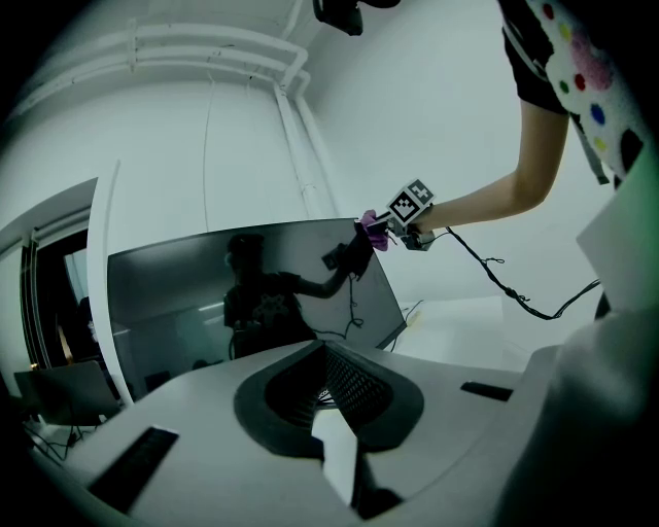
Tell me which of the cloth @ (380, 243) and the monitor @ (247, 300) is more distant from the lens.
The cloth.
Tell me which of pixel (460, 336) and pixel (336, 316) is more distant from the lens.
Pixel (460, 336).
Tell me which of pixel (425, 327) and pixel (323, 164) is more distant from the lens.
Pixel (323, 164).
Tell me which of pixel (447, 276) and pixel (332, 309) is more distant from the lens.
Pixel (447, 276).
Depth estimate for pixel (192, 334), please.
18.8 cm.
